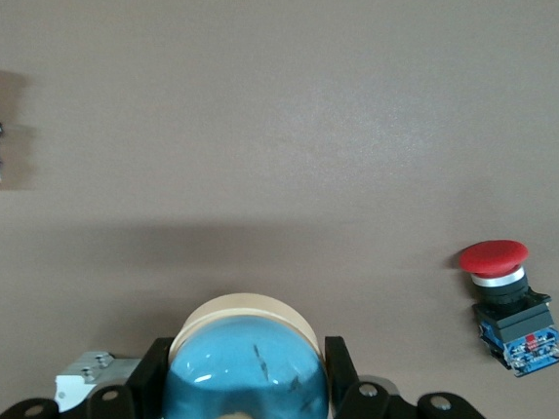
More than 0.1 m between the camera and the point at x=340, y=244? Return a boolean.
true
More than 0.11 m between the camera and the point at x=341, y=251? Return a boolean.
true
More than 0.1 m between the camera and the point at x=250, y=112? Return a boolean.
true
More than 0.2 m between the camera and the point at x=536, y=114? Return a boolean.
true
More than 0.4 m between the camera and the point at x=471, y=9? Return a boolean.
false
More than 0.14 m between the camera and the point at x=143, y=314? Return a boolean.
true
